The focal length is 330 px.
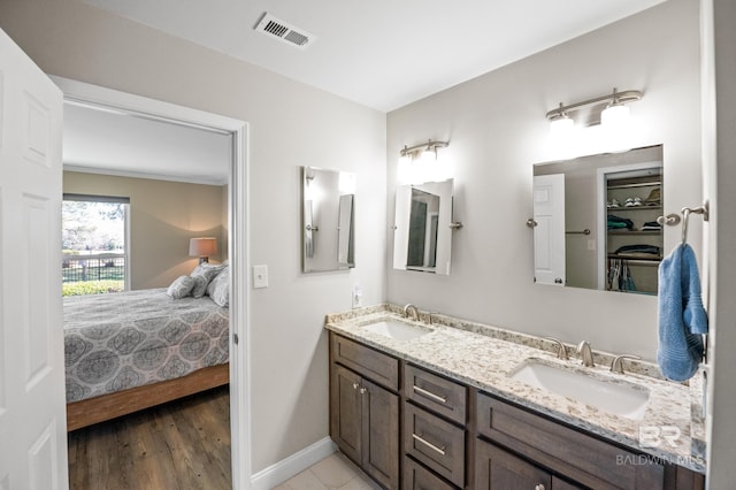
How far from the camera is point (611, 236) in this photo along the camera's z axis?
1489mm

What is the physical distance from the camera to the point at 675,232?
1.34 metres

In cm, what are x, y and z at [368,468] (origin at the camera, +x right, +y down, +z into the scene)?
(0, 128, 191)

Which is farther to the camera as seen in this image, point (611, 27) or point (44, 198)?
point (611, 27)

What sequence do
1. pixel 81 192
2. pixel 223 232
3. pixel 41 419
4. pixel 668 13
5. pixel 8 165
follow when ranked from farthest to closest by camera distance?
pixel 223 232 > pixel 81 192 > pixel 668 13 > pixel 41 419 > pixel 8 165

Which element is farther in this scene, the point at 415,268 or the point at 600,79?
the point at 415,268

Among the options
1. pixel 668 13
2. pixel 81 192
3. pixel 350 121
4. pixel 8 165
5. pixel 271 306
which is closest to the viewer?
pixel 8 165

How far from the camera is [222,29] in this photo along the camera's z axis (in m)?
1.55

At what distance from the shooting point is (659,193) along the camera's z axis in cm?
137

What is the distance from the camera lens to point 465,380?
141cm

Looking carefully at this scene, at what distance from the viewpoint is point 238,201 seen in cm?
181

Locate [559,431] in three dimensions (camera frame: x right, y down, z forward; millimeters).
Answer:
(653, 637, 1139)

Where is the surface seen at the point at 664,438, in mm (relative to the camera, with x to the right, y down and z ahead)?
(856, 560, 965)

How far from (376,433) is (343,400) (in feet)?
1.12

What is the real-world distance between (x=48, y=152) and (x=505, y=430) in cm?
198

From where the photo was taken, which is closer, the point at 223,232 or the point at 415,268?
the point at 415,268

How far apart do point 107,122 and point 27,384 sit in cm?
262

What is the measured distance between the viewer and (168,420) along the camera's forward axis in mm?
2721

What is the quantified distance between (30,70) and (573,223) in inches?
85.0

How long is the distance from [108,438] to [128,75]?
8.34ft

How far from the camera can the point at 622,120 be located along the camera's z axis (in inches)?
56.4

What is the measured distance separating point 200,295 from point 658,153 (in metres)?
4.05

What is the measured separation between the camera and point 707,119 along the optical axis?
3.20ft
